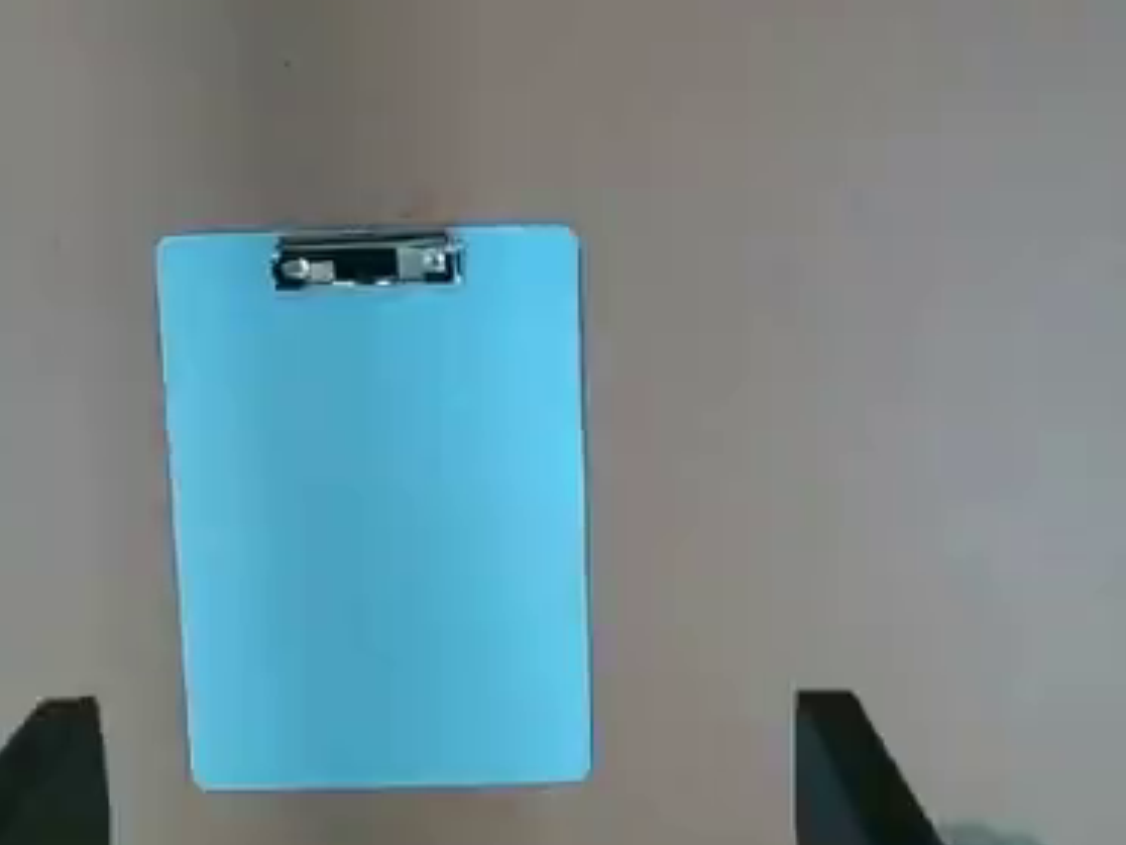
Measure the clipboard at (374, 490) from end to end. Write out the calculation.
Physical size ≈ 30.6 cm
Opposite edges: (368, 231), (382, 785)
Size in the image = √((382 − 368)² + (785 − 231)²) = 554 px
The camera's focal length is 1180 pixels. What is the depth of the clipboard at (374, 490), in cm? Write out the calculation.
Depth = focal length × physical size ÷ size in the image = 1180 × 30.6 ÷ 554 = 65.2 cm
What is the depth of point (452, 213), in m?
0.617
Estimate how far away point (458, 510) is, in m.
0.632
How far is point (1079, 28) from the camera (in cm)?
60.3
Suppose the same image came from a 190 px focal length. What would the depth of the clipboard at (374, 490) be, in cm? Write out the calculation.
Depth = focal length × physical size ÷ size in the image = 190 × 30.6 ÷ 554 = 10.5 cm
